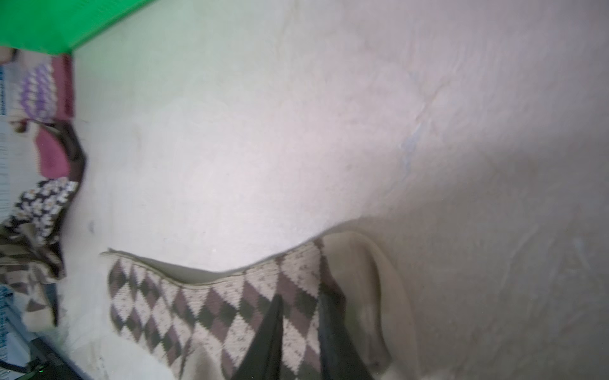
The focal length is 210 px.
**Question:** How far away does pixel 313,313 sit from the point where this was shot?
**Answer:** 11.2 cm

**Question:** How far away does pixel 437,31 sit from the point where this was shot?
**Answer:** 9.1 cm

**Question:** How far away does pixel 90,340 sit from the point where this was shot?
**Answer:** 26.2 cm

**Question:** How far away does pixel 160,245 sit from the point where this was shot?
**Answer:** 18.6 cm

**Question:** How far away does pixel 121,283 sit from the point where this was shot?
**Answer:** 21.4 cm

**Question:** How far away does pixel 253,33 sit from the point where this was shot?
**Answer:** 13.5 cm

